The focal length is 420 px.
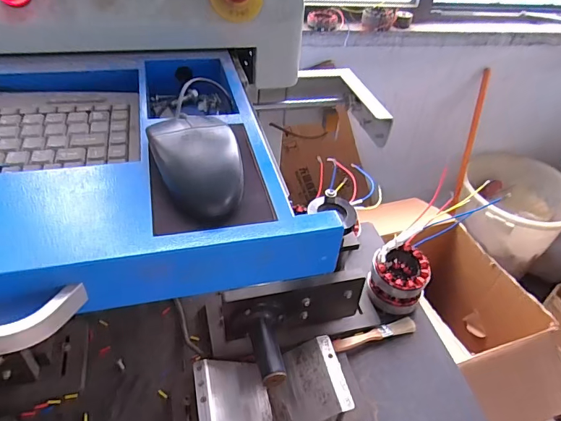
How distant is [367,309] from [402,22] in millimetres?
963

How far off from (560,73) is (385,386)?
55.76 inches

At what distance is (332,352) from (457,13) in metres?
1.243

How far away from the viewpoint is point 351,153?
143.1 centimetres

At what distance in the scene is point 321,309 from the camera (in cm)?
57.9

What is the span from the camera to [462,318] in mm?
1280

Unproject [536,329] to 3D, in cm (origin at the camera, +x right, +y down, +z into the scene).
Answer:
(66.0, 30.6, 107.2)

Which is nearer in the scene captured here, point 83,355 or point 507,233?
point 83,355

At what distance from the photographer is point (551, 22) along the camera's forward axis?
137.8cm

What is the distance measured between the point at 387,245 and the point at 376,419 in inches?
9.88

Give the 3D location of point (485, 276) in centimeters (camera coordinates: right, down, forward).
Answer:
(58.4, 18.9, 118.9)

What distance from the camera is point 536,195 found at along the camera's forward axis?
1.560 metres

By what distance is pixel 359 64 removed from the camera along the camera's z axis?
1285mm

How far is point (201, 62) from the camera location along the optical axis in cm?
47.5

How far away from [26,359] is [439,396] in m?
0.534

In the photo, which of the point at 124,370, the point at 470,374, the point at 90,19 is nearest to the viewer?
the point at 90,19

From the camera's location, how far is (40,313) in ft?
0.773

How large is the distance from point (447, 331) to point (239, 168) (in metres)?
0.956

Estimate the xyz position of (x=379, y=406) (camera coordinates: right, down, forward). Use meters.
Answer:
(0.133, 0.263, 0.558)

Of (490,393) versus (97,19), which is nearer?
(97,19)

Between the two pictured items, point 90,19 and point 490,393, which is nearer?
point 90,19

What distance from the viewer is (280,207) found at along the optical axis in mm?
294

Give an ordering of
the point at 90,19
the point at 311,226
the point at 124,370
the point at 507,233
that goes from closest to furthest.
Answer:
the point at 311,226
the point at 90,19
the point at 124,370
the point at 507,233
